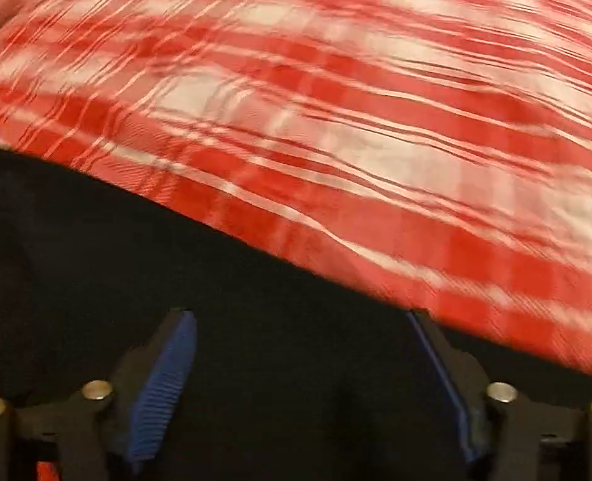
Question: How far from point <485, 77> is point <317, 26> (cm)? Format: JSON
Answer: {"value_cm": 18.3}

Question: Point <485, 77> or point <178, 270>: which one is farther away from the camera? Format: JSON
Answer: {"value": "point <485, 77>"}

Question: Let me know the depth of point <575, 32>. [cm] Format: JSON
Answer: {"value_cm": 41.0}

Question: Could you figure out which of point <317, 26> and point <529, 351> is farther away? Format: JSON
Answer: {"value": "point <317, 26>"}

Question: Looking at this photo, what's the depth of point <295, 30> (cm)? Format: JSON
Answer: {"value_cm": 35.5}

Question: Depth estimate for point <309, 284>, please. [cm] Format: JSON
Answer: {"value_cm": 19.2}

